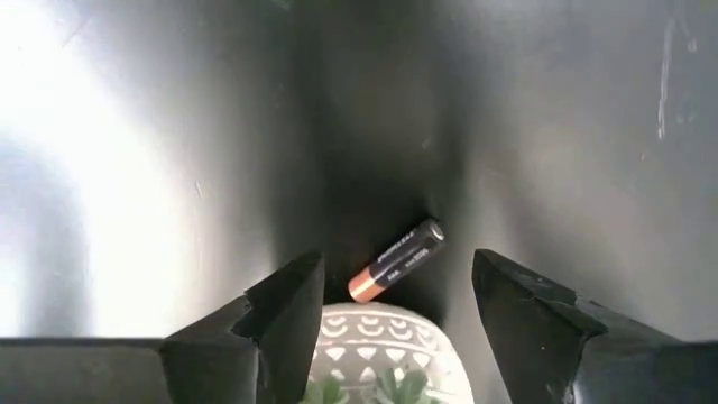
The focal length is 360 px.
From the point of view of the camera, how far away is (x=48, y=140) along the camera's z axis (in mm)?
110

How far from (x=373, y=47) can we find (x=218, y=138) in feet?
0.171

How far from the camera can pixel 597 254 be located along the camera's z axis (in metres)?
0.132

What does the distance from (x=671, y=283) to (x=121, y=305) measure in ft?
0.741

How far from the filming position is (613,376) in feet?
0.176

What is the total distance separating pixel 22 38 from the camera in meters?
0.092

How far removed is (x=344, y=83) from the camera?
0.310 feet

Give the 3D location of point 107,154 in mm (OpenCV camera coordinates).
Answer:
(-80, -16, 112)

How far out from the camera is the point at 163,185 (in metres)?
0.119

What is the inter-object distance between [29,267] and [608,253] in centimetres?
22.7

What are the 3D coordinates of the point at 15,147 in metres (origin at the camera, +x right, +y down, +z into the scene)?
(-0.108, -0.018, 0.112)

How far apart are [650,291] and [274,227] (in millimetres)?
150

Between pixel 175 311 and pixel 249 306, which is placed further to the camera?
pixel 175 311

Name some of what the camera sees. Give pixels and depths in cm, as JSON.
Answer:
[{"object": "white patterned pot", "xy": [387, 354], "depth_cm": 11.1}]

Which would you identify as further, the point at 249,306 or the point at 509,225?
the point at 509,225

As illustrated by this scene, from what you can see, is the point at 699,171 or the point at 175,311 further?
the point at 175,311

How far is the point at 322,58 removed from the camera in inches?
3.56

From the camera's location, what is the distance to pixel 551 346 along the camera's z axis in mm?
69
